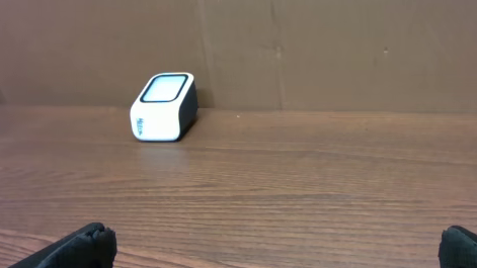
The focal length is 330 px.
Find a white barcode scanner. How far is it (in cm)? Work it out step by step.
Location: (163, 107)
Edge pixels: (132, 107), (196, 107)
Span in pixels = 196 - 132 = 64 px
Physical span ≈ 11.1 cm
Depth = focal length × physical span / span in pixels = 330 × 11.1 / 64 = 57.2 cm
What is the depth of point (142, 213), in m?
0.399
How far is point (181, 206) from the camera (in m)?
0.405
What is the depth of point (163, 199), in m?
0.421
